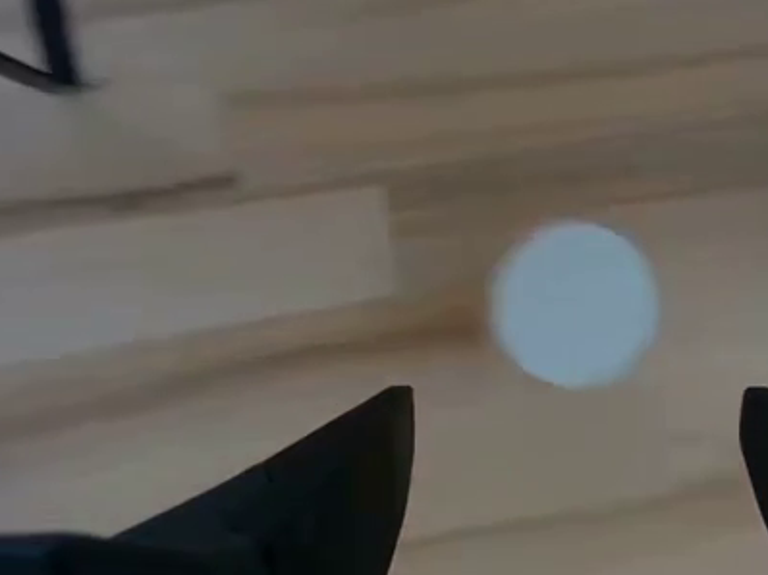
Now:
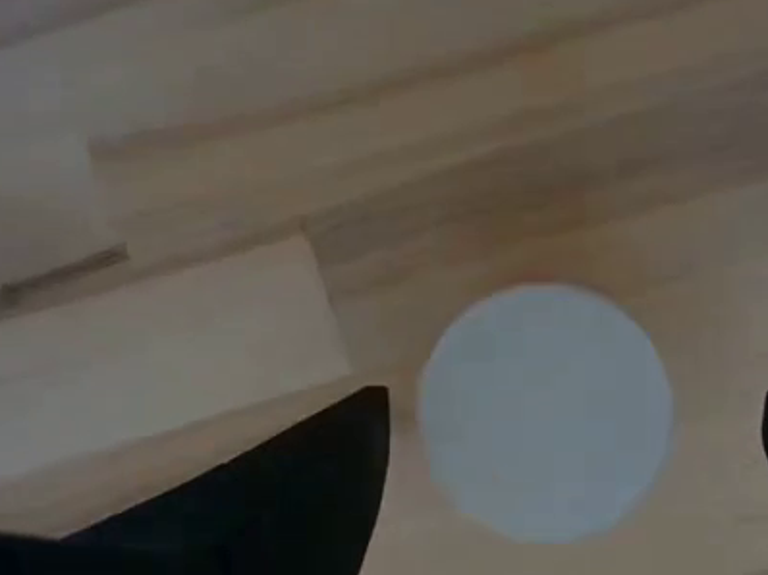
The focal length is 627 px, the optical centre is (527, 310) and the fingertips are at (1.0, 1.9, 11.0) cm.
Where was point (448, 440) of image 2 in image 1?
[507, 316]
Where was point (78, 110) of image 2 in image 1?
[217, 66]
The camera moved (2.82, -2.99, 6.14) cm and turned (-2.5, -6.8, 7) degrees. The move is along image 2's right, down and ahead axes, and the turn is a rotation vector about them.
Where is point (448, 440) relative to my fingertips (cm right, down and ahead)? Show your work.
In image 1: (507, 316)
Lens distortion: small
Corrected for the turn = (507, 316) rotated by (2.5, 6.8, -7) degrees = (581, 286)
Parallax in y = 286 - 440 = -154 px
Pixels from centre = 286 - 310 = -24 px
Depth = (focal length * move down - pixels from centre * move ahead) / parallax = (627 * (-2.99) - (-24) * 6.14) / (-154) = (-1874.73 - (-147.36)) / (-154) = -1727.37 / (-154) = 11.2 cm
Right of the camera = (x - centre x) * depth / focal length = (448 - 527) * 11.2 / 627 = -1.4 cm
Down from the camera = (y - centre y) * depth / focal length = (440 - 310) * 11.2 / 627 = 2.3 cm
Offset = (right, down, depth) - fingertips = (-1.4, 2.3, 11.2) - (1.0, 1.9, 11.0) = (-2.4, 0.4, 0.2) cm
Between the fingers? maybe
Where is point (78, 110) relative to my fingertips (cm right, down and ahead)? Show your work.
In image 1: (217, 66)
Lens distortion: small
Corrected for the turn = (217, 66) rotated by (2.5, 6.8, -7) degrees = (273, 82)
Parallax in x = 273 - 78 = 195 px
Pixels from centre = 273 - 527 = -254 px
Depth = (focal length * move right - pixels from centre * move ahead) / parallax = (627 * 2.82 - (-254) * 6.14) / 195 = (1768.14 - (-1559.56)) / 195 = 3327.7 / 195 = 17.1 cm
Right of the camera: about -12.4 cm
Down from the camera: about -5.5 cm
Offset = (right, down, depth) - fingertips = (-12.4, -5.5, 17.1) - (1.0, 1.9, 11.0) = (-13.4, -7.4, 6.1) cm
Between the fingers? no
